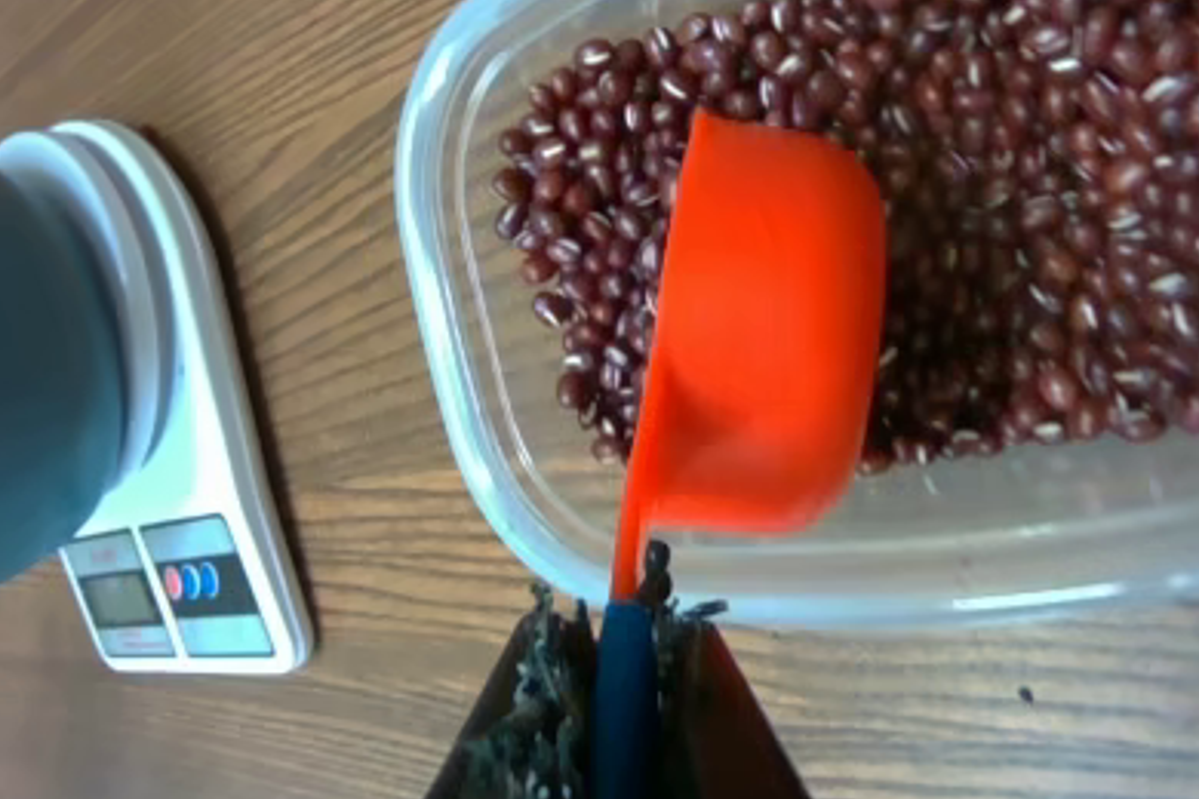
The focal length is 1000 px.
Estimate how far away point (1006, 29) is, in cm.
16.5
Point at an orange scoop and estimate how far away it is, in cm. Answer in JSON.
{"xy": [770, 284], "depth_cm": 13.3}
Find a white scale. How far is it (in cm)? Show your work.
Location: (176, 557)
Endpoints: (65, 125), (208, 672)
Span in pixels = √((208 - 65)² + (672 - 125)²) = 565 px
Real span ≈ 21.3 cm
Depth = focal length · real span / span in pixels = 1000 · 21.3 / 565 = 37.7 cm
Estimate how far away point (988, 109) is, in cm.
17.0
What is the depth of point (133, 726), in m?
0.460
